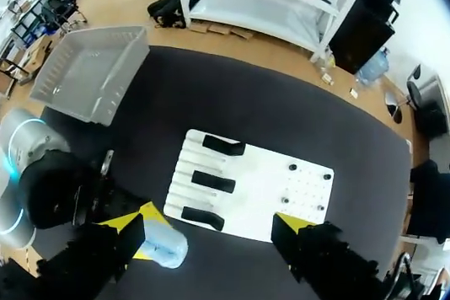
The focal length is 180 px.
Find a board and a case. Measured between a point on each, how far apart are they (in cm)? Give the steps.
Board: at (266, 189), depth: about 29.6 cm
Case: at (165, 245), depth: about 12.8 cm
Difference in the image plane: about 13.1 cm
Depth difference = 29.6 - 12.8 = 16.8 cm
Total distance = sqrt(difference in the image plane^2 + depth difference^2) = sqrt(13.1^2 + 16.8^2) = 21.3 cm
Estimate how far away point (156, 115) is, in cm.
33.1
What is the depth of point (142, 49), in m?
0.334
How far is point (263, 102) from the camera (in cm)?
33.2
